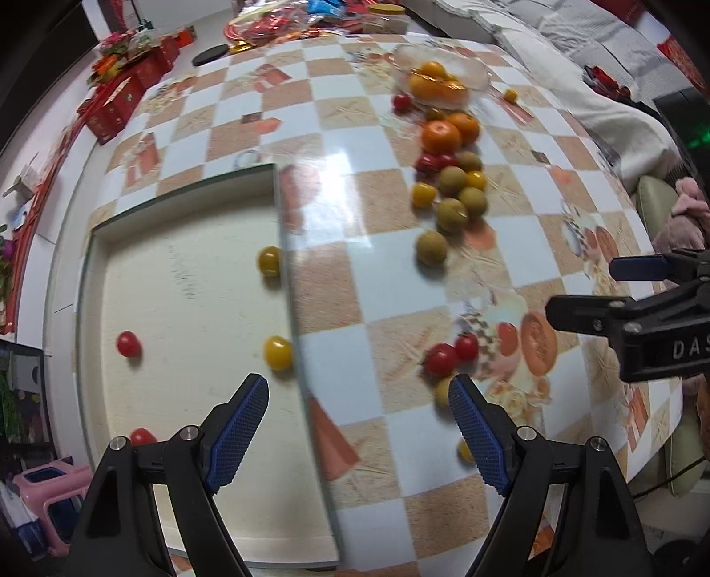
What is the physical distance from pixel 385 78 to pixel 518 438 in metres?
0.401

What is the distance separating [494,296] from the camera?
19.8 cm

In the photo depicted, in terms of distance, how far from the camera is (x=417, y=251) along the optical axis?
194 mm

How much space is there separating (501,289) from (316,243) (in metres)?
0.152

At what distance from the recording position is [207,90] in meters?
0.294

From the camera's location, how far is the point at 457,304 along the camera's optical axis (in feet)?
0.642

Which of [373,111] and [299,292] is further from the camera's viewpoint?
[373,111]

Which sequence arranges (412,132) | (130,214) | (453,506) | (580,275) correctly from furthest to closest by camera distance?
(412,132) > (580,275) > (130,214) > (453,506)

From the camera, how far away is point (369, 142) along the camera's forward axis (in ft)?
0.804

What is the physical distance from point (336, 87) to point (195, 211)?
0.230m

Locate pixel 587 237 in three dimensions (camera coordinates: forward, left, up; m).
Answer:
(0.219, -0.256, 0.061)

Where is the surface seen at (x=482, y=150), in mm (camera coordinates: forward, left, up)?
(248, -137, 152)

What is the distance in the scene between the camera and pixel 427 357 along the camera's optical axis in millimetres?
170

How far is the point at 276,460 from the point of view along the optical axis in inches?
6.16

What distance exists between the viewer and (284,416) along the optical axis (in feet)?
0.548

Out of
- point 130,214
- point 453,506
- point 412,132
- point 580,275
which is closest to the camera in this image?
point 453,506

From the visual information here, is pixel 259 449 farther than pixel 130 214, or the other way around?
pixel 130 214

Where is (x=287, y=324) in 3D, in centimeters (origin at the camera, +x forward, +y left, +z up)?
(18.7, 4.7, -2.5)

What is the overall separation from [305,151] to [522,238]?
22.0 centimetres

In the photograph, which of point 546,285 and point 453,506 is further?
point 546,285

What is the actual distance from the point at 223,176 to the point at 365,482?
0.832 feet

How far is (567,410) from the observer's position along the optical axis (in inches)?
6.58

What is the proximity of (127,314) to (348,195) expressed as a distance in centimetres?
22.6
